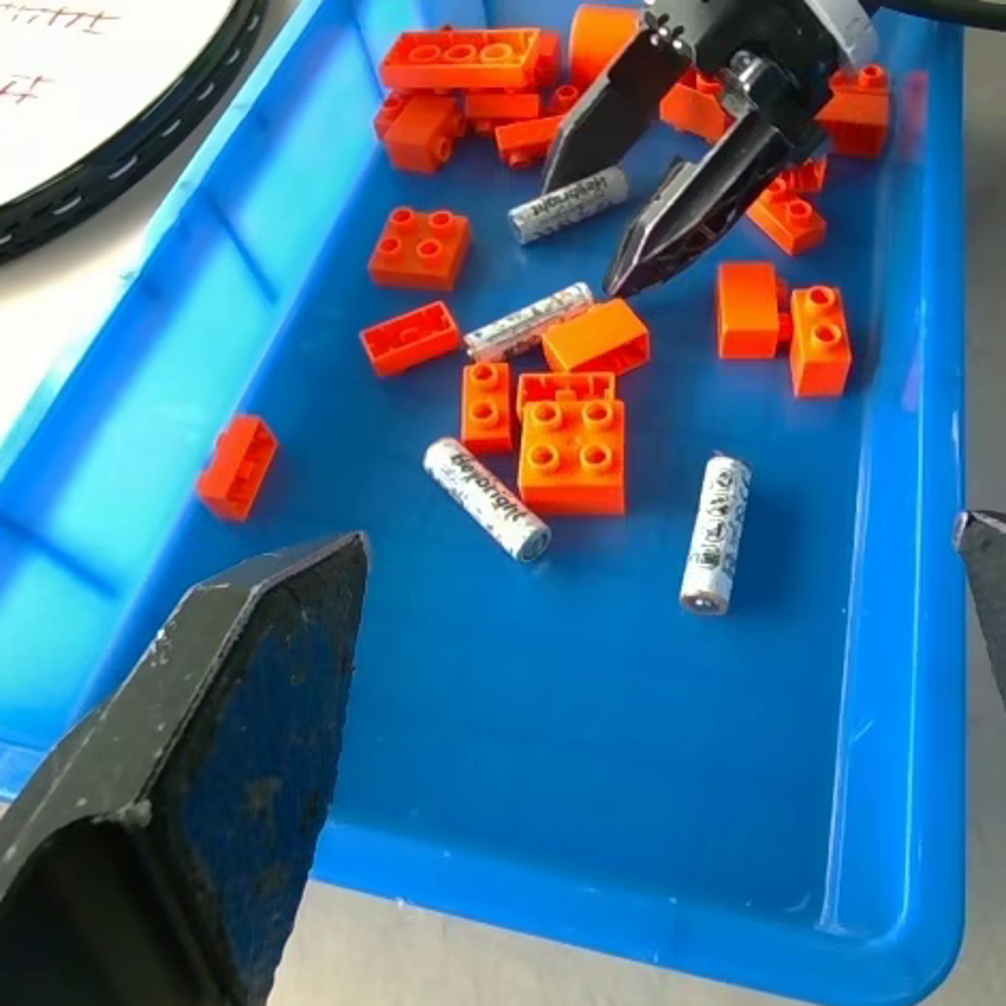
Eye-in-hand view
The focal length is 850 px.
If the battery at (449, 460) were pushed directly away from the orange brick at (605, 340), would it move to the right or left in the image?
left

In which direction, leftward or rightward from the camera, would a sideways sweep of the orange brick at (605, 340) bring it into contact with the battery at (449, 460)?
leftward

